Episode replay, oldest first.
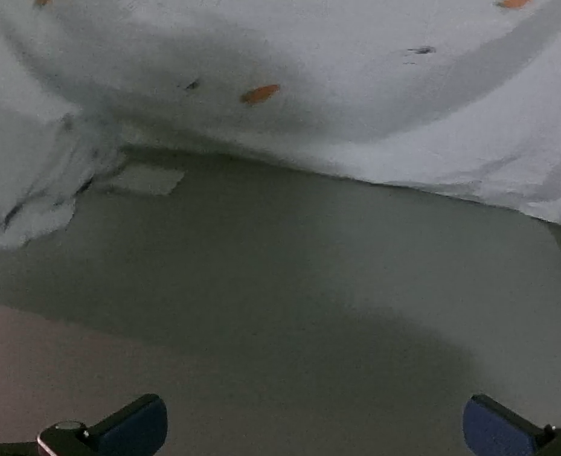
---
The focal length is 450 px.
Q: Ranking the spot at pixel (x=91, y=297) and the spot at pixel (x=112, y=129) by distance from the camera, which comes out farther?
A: The spot at pixel (x=112, y=129).
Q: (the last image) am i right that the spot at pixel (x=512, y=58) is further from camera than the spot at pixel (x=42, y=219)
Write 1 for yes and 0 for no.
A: 1
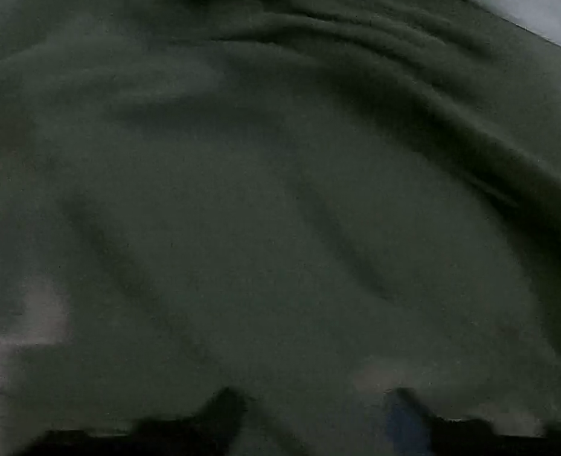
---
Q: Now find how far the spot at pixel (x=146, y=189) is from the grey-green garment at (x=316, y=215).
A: 0.109 meters.
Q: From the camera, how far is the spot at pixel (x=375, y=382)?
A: 0.235 meters.
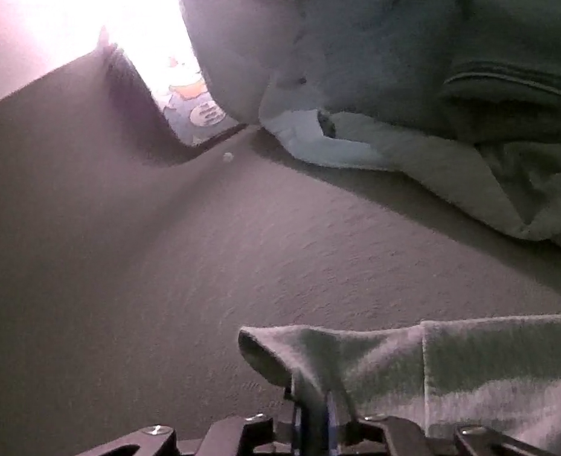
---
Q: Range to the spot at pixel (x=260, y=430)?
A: 0.096 meters.
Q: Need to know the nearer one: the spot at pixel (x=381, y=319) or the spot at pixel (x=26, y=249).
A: The spot at pixel (x=381, y=319).
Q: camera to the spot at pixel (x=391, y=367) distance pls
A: 0.153 meters.
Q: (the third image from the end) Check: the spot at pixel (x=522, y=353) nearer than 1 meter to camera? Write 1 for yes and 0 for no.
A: 1
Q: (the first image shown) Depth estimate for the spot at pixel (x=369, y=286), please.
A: 0.553 meters.
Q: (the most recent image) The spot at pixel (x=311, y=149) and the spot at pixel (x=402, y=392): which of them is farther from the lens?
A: The spot at pixel (x=311, y=149).
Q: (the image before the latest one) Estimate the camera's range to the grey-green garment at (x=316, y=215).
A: 0.288 meters.
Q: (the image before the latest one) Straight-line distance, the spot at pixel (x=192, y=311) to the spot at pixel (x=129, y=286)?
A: 0.039 meters.
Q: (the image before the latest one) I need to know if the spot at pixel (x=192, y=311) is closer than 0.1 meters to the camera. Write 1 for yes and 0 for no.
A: 0
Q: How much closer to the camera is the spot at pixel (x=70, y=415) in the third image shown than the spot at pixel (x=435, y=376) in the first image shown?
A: 0.246 meters.
